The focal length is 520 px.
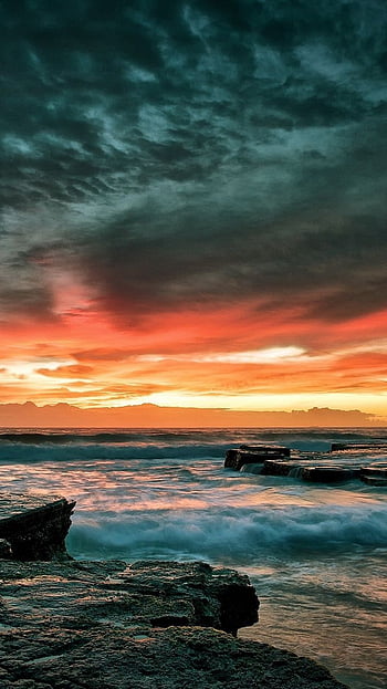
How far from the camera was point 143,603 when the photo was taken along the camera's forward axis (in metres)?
2.89

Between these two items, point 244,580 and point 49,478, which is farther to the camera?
point 49,478

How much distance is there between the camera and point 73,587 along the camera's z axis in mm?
3031

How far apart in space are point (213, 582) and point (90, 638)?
5.35 ft

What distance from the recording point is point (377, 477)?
43.0 feet

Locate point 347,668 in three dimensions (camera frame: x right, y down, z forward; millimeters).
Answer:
(1113, 2337, 3762)

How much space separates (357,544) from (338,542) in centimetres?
30

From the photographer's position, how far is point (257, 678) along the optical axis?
1.91 metres

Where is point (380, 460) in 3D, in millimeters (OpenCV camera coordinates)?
(6183, 3830, 17203)

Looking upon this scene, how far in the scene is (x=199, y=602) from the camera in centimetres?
325

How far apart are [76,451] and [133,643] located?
36.1m

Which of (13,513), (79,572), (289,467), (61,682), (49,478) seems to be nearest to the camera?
(61,682)

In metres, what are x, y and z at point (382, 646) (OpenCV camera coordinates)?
(1.51, 2.42, 4.17)

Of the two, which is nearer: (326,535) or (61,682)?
(61,682)

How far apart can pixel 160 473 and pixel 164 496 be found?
7557 mm

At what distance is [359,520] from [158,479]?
33.6 ft

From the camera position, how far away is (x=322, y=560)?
735 centimetres

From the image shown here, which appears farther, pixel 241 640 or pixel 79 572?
pixel 79 572

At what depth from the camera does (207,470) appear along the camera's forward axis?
21484 millimetres

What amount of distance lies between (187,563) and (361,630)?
1.67 metres

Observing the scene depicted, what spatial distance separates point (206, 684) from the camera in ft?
6.03

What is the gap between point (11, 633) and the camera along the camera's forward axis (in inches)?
87.4

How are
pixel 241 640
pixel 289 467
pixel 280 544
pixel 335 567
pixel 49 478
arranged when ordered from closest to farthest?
pixel 241 640, pixel 335 567, pixel 280 544, pixel 289 467, pixel 49 478
